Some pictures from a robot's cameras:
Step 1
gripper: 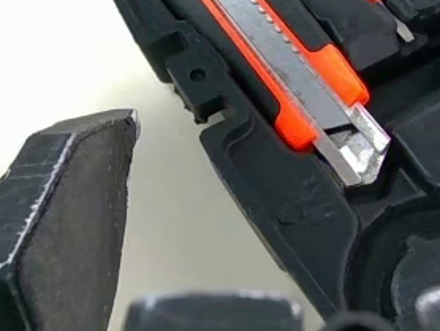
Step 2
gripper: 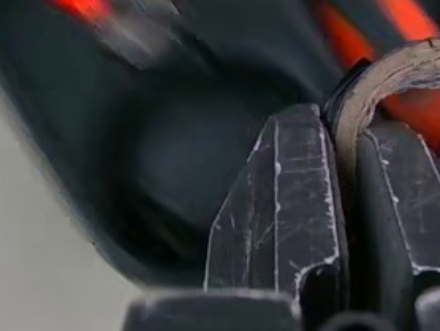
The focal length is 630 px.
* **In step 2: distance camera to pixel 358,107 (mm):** 100
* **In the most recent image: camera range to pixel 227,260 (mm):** 72
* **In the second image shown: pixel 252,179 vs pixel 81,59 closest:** pixel 252,179
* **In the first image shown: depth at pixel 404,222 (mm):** 174
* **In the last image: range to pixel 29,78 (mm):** 159
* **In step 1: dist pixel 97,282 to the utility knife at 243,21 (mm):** 133
